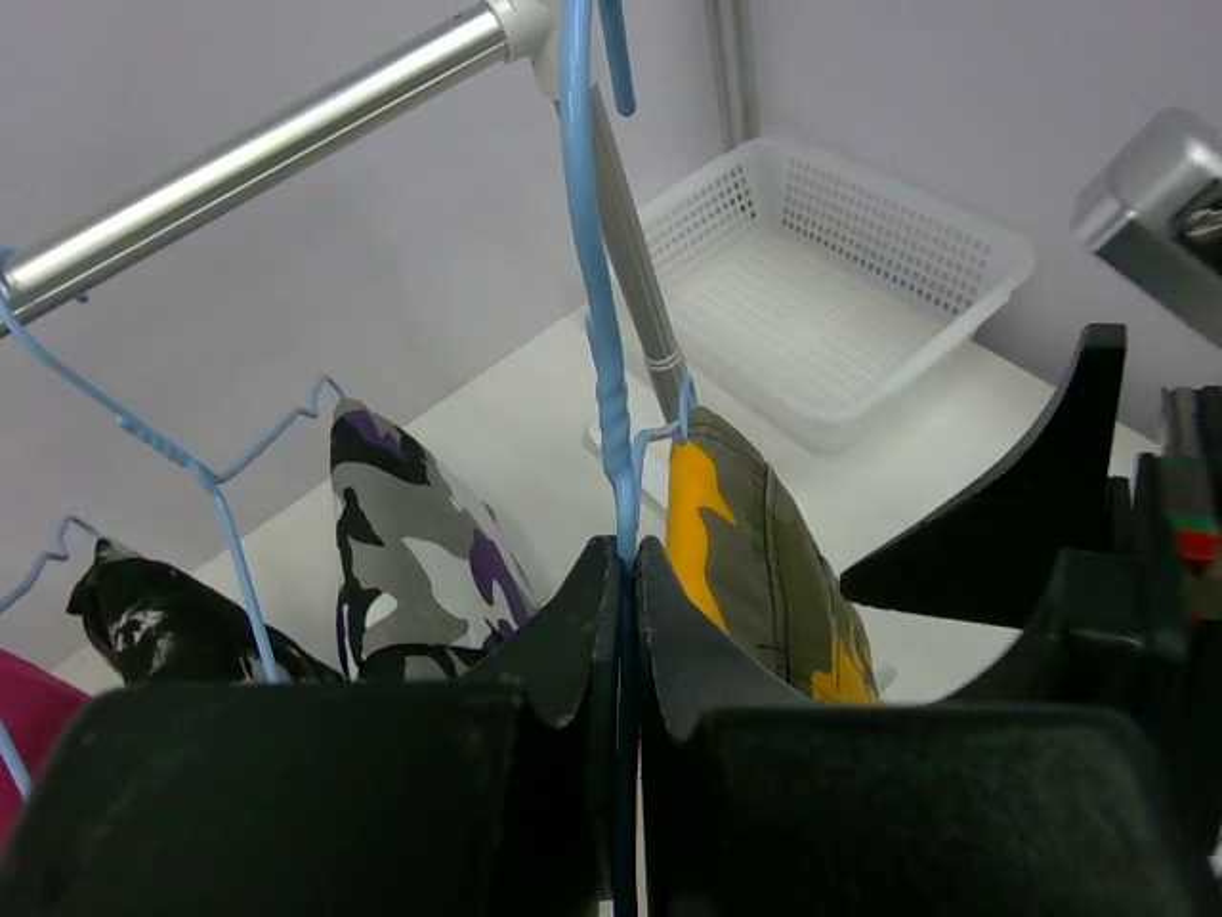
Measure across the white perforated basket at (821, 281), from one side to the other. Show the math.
Physical span ≈ 25.8 cm
Edge pixels: (708, 377), (894, 182)
Apparent span = √((894 - 708)² + (377 - 182)²) = 269 px
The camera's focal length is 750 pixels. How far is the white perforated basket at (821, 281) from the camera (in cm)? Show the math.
Depth = focal length × physical span / apparent span = 750 × 25.8 / 269 = 71.9 cm
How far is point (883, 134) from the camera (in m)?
0.703
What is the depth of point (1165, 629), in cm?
11.0
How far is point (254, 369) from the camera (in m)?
0.685
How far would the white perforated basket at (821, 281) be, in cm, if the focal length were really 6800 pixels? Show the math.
Depth = focal length × physical span / apparent span = 6800 × 25.8 / 269 = 652.2 cm
